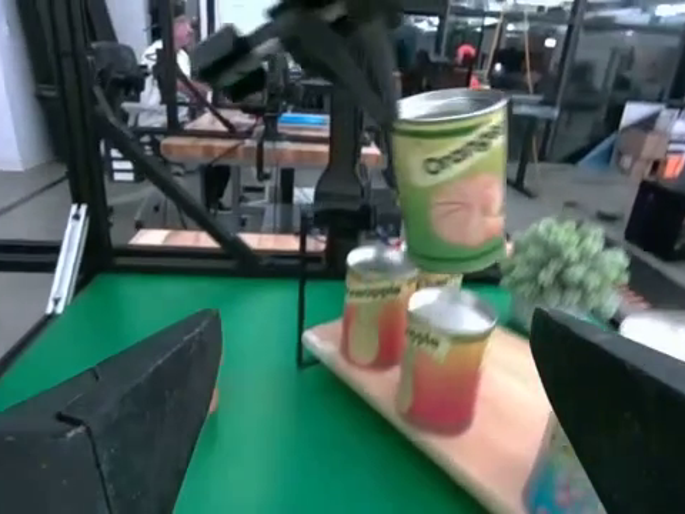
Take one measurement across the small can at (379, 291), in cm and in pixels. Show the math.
Physical span ≈ 11.9 cm
Opposite edges: (374, 368), (383, 244)
Span in the image = √((383 - 374)² + (368 - 244)²) = 124 px
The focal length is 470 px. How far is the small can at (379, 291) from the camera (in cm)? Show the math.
Depth = focal length × physical span / span in the image = 470 × 11.9 / 124 = 45.1 cm
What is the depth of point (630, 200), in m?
4.38
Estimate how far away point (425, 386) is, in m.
0.36
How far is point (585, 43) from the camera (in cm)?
465.8
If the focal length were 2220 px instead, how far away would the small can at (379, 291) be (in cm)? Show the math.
Depth = focal length × physical span / span in the image = 2220 × 11.9 / 124 = 213.0 cm
